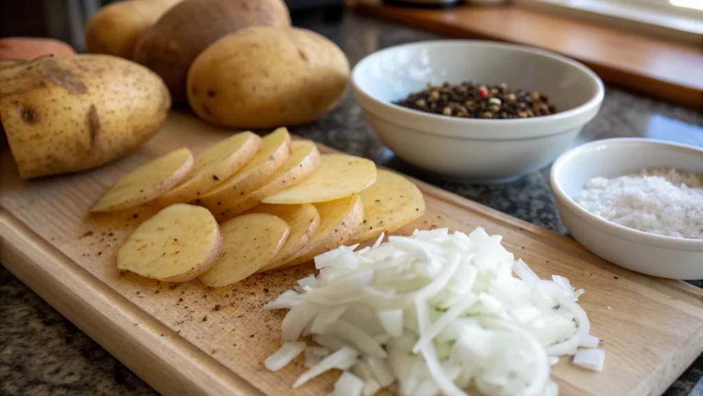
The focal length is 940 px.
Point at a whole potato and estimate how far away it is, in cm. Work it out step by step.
Location: (268, 78)
Edge pixels: (187, 87), (348, 69)
Apparent size = sqrt((348 - 187)^2 + (87 - 69)^2) = 162 px
Actual size: about 10.1 cm
Distance from the camera = focal length * actual size / apparent size = 940 * 10.1 / 162 = 58.6 cm
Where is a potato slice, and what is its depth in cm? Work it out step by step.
Location: (273, 185)
Edge pixels: (215, 215), (318, 151)
Apparent size = sqrt((318 - 215)^2 + (215 - 151)^2) = 121 px
Actual size: about 6.2 cm
Distance from the camera = focal length * actual size / apparent size = 940 * 6.2 / 121 = 48.2 cm
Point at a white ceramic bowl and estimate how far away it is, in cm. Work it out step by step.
Location: (474, 135)
Edge pixels: (355, 100), (594, 114)
Apparent size = sqrt((594 - 355)^2 + (114 - 100)^2) = 239 px
Actual size: about 13.8 cm
Distance from the camera = focal length * actual size / apparent size = 940 * 13.8 / 239 = 54.3 cm
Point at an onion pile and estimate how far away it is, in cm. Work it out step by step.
Location: (434, 320)
Edge pixels: (268, 306), (588, 326)
Apparent size = sqrt((588 - 268)^2 + (326 - 306)^2) = 321 px
Actual size: about 13.7 cm
Distance from the camera = focal length * actual size / apparent size = 940 * 13.7 / 321 = 40.1 cm
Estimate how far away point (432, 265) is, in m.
0.401
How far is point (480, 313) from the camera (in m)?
0.397
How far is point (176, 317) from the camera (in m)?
0.426
